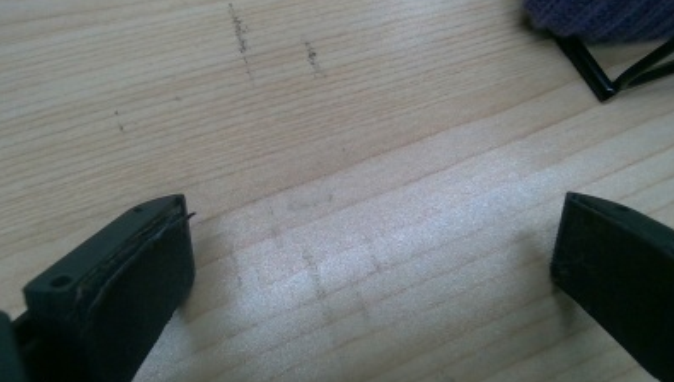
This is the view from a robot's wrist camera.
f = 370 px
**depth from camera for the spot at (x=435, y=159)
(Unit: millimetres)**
112 mm

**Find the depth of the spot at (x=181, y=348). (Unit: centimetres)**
9.4 cm

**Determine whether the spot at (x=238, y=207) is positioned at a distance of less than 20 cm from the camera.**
yep

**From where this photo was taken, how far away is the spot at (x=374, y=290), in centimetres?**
9.9 cm

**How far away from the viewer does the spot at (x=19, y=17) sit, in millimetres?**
130 mm

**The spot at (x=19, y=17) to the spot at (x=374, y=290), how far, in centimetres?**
15.6 cm

